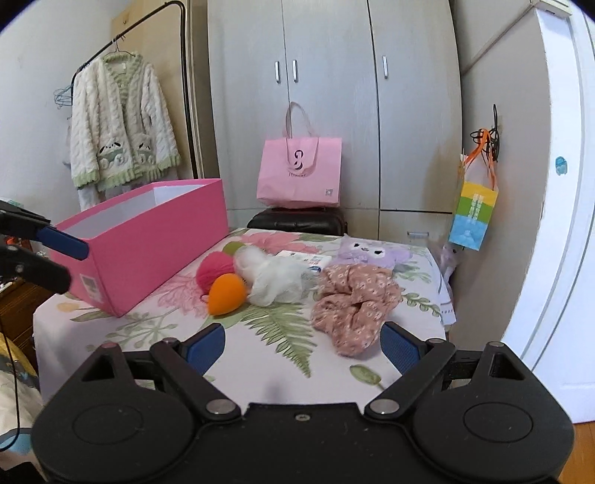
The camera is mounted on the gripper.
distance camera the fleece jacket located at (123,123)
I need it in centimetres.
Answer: 91.8 cm
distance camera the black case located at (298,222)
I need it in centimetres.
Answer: 98.2 cm
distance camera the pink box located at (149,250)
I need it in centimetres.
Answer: 33.2 cm
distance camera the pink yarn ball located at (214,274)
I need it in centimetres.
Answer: 32.5 cm
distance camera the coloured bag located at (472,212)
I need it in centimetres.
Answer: 63.3 cm
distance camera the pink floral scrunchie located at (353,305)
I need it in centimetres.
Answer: 24.7 cm
